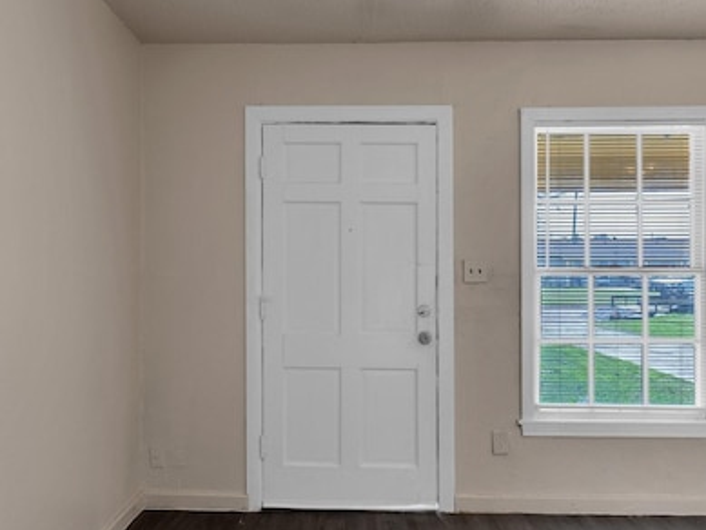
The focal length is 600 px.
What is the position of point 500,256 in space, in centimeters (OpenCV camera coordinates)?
(78, -4, 323)

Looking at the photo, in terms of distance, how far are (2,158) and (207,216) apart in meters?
1.33

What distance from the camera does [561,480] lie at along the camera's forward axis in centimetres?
320

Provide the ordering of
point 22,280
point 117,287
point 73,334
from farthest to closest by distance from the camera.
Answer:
point 117,287 > point 73,334 > point 22,280

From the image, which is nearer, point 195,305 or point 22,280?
point 22,280

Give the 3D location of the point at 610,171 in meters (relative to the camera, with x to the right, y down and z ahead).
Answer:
(1.36, -0.49, 3.25)

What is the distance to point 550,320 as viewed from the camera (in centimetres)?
328

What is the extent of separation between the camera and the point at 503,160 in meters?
3.23

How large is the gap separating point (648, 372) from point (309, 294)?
6.09 feet

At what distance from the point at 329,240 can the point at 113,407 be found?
135cm

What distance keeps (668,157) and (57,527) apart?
11.0 ft

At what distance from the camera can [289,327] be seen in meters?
3.22

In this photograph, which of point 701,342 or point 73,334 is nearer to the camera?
point 73,334

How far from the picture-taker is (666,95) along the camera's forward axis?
10.6ft

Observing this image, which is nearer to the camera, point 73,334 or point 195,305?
point 73,334

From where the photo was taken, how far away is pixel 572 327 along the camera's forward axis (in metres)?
3.27

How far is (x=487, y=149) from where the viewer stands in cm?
323

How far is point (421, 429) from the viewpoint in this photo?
126 inches

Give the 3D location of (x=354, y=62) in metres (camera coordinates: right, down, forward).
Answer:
(0.01, -1.08, 3.22)

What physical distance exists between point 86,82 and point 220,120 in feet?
2.59

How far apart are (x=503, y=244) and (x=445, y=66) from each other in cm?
99

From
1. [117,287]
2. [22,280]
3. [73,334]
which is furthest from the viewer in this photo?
[117,287]

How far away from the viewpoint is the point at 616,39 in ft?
10.6
